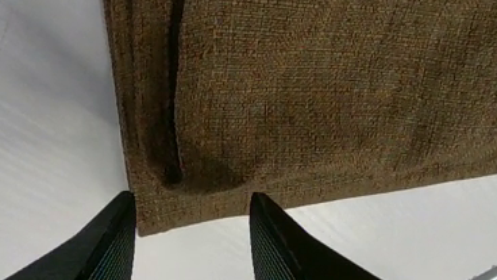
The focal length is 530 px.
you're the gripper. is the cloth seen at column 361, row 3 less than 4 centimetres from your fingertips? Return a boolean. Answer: false
